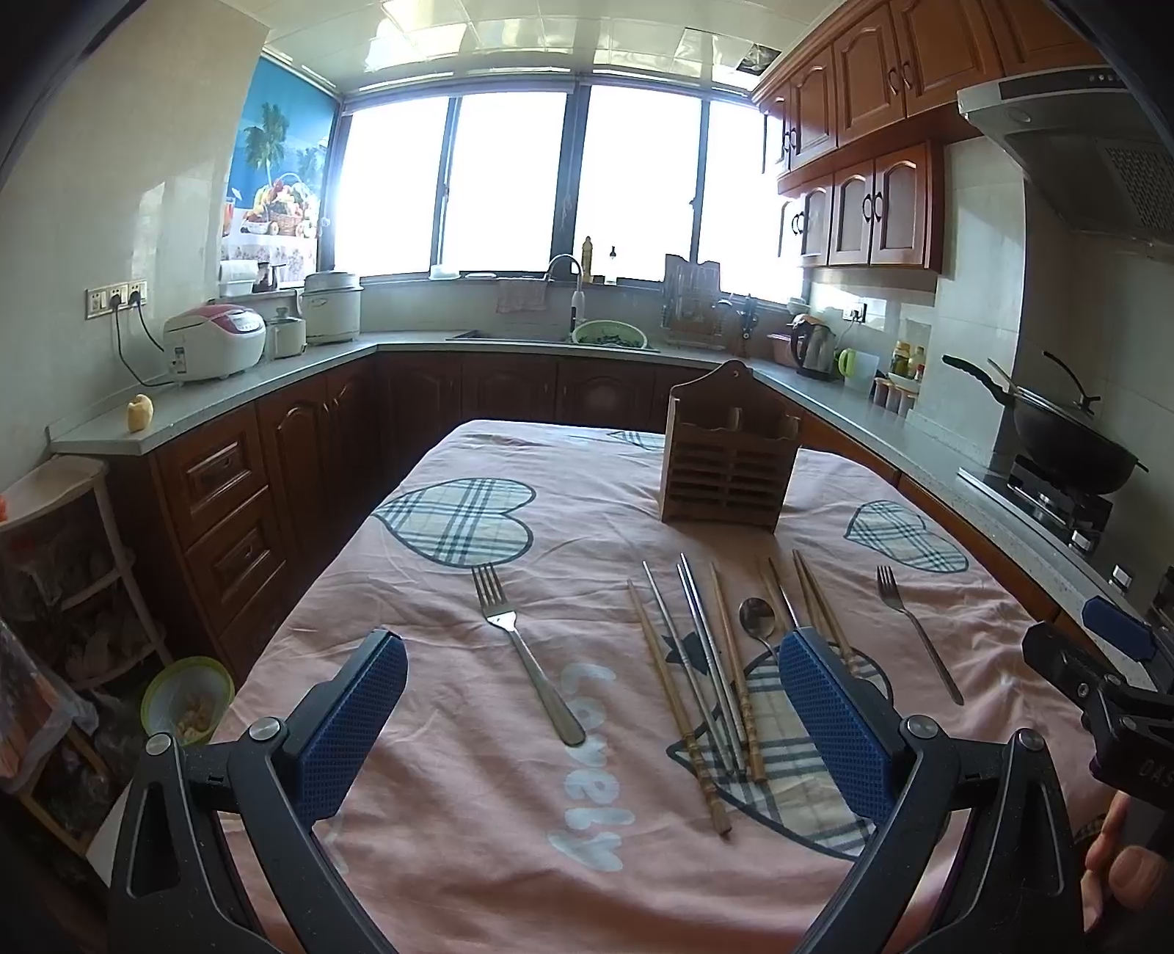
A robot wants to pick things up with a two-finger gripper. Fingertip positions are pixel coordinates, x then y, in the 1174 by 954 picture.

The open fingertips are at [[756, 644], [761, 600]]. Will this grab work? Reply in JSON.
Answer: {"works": true}

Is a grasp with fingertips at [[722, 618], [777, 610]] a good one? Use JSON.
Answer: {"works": true}

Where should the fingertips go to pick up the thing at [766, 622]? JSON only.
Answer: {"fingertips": [[737, 608], [774, 633]]}

